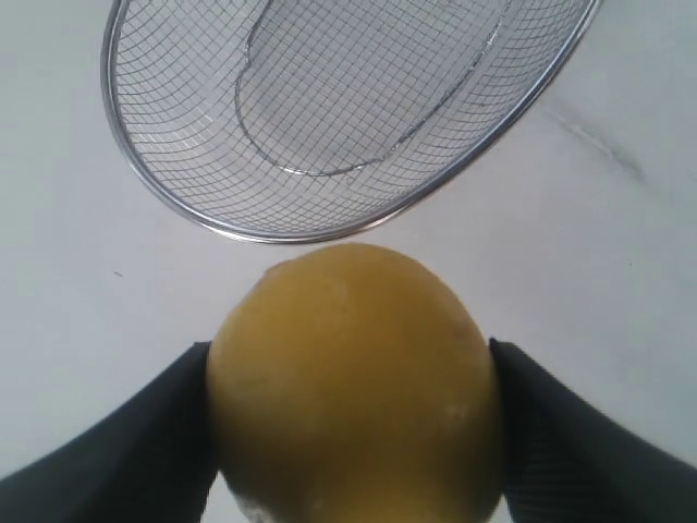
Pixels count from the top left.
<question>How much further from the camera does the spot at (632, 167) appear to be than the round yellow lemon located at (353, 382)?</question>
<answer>201 mm</answer>
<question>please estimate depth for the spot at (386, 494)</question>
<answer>85 mm</answer>
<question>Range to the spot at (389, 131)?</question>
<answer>317 mm</answer>
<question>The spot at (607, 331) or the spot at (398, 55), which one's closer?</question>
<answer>the spot at (607, 331)</answer>
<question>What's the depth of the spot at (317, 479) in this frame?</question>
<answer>86 mm</answer>
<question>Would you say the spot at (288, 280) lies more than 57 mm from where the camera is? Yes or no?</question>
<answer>yes</answer>
